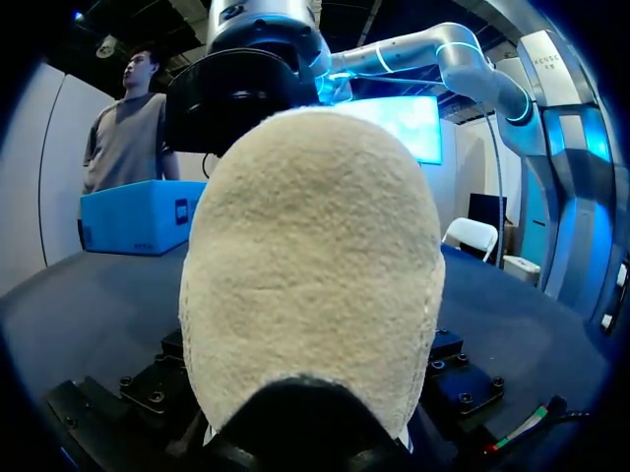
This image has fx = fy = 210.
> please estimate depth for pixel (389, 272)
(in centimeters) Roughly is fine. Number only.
4
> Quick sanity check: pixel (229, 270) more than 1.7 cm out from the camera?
yes
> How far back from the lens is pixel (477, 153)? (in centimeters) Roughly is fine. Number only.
202
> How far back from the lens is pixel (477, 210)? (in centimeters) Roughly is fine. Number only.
190
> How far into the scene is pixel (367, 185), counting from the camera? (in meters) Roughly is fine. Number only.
0.04
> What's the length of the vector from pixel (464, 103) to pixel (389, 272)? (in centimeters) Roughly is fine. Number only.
408
